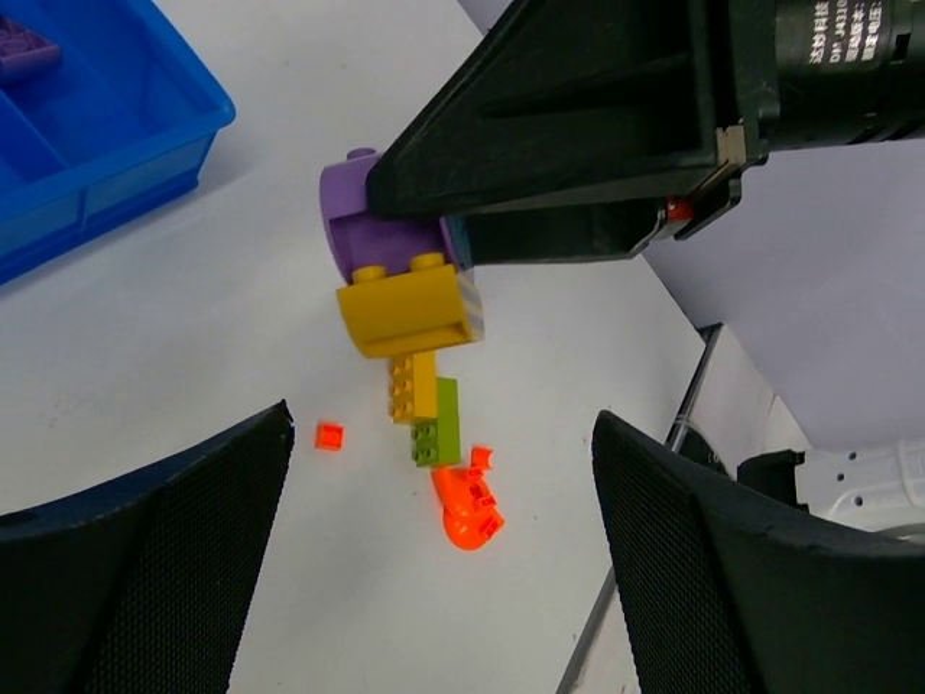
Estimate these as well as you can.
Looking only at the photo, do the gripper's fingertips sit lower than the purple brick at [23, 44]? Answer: yes
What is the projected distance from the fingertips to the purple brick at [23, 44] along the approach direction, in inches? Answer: 9.7 inches
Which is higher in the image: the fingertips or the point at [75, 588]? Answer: the fingertips
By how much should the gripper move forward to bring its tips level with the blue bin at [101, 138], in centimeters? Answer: 24.5 centimeters
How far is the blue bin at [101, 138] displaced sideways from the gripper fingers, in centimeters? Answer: left by 22.4 centimeters
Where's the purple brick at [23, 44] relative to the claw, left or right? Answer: left
